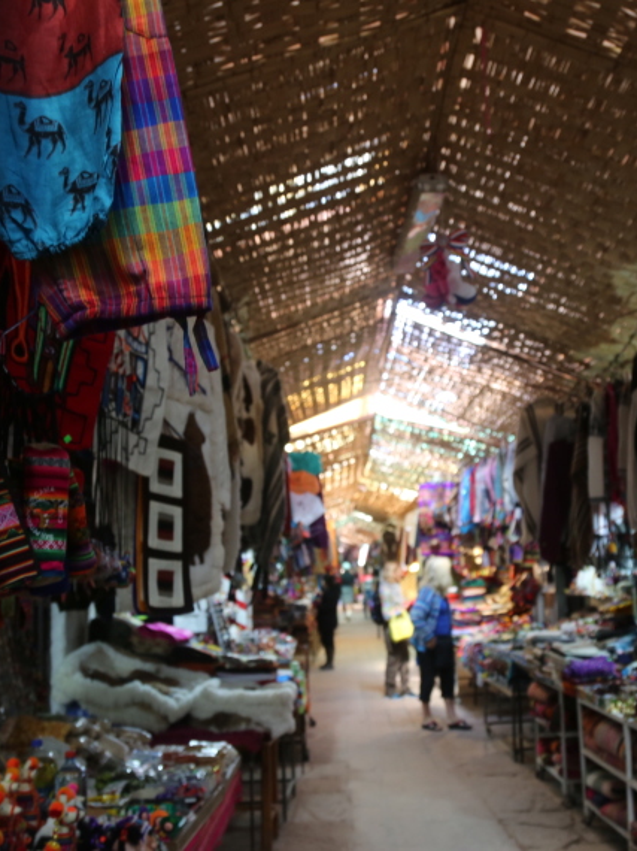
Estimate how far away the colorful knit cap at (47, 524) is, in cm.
187.9
